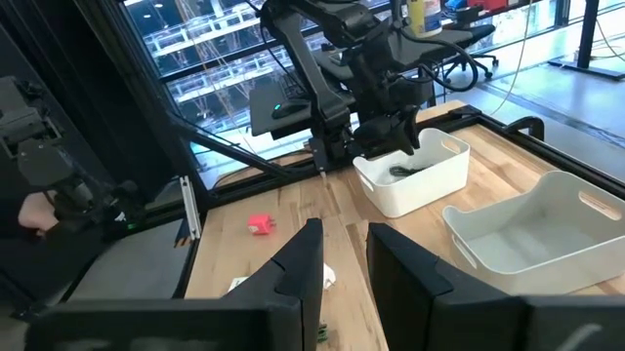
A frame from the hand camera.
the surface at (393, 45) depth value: 51 cm.
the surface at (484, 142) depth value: 72 cm.
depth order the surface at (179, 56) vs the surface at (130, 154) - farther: The surface at (179, 56).
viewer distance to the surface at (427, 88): 53 cm.
